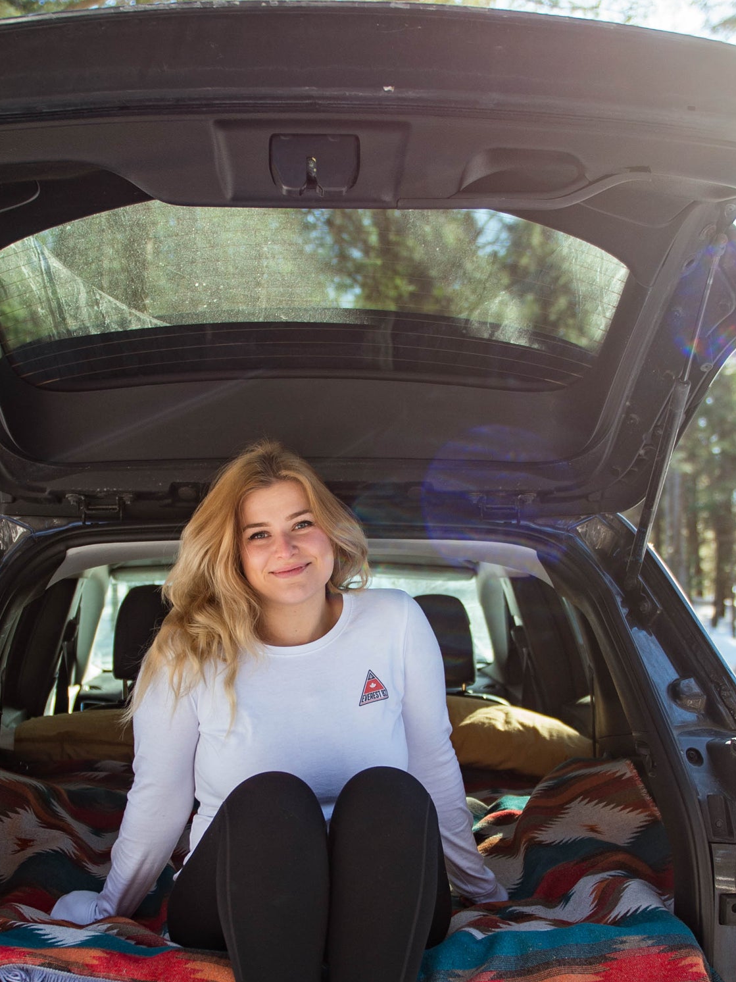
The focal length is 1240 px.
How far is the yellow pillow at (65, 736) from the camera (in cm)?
378.5
